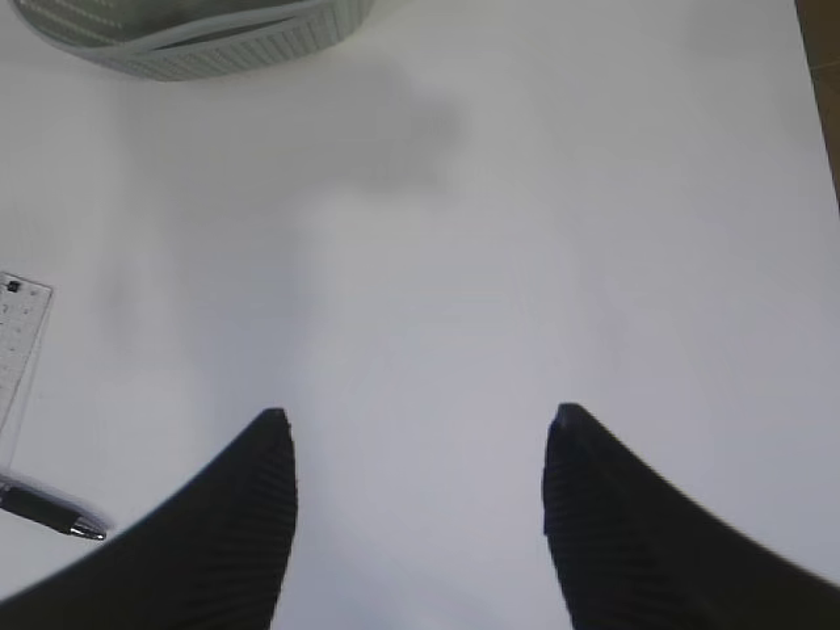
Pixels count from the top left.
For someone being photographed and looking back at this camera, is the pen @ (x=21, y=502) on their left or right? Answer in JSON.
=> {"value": "right"}
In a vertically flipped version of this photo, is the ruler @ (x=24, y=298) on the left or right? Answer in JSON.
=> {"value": "left"}
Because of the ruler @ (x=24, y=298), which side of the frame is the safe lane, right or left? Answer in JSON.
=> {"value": "right"}
